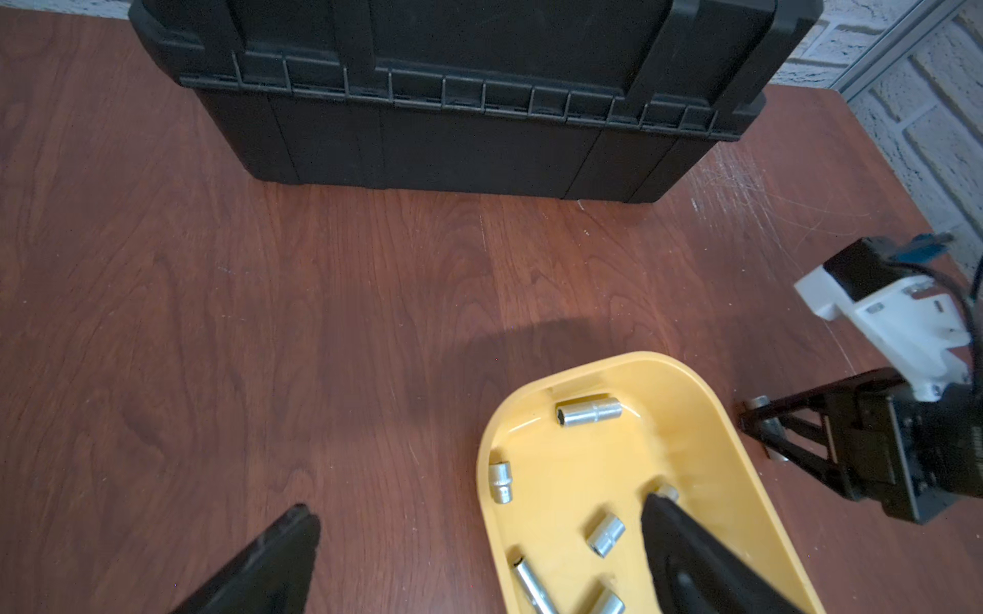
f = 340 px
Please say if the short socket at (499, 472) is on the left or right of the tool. right
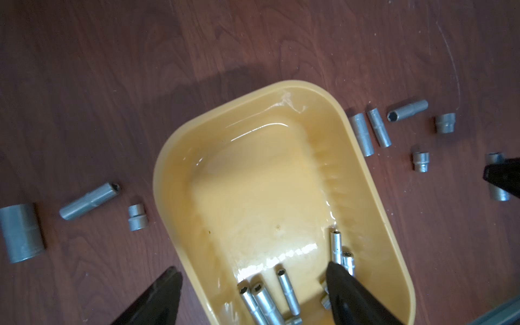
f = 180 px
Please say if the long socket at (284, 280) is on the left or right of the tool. right
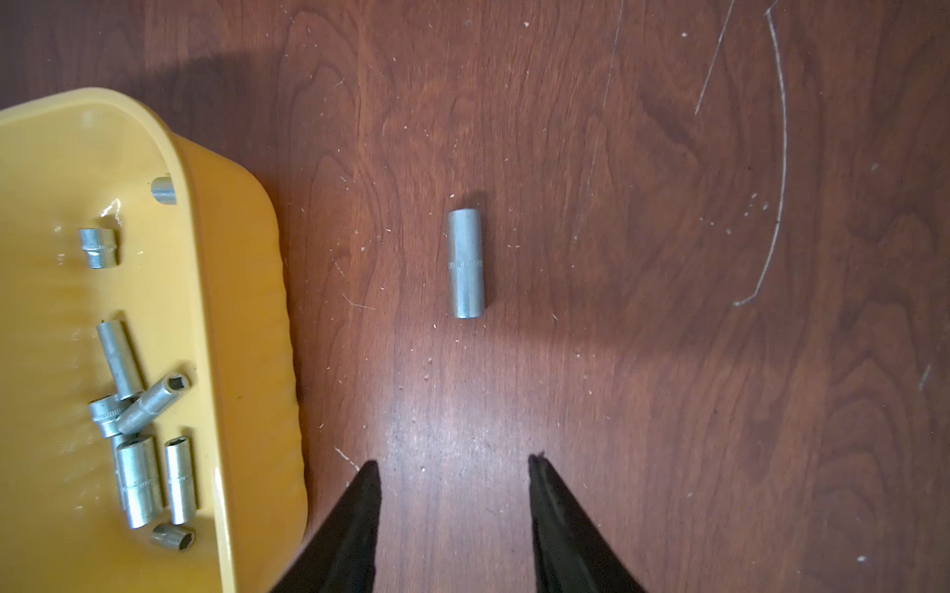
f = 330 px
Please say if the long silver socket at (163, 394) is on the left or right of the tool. left
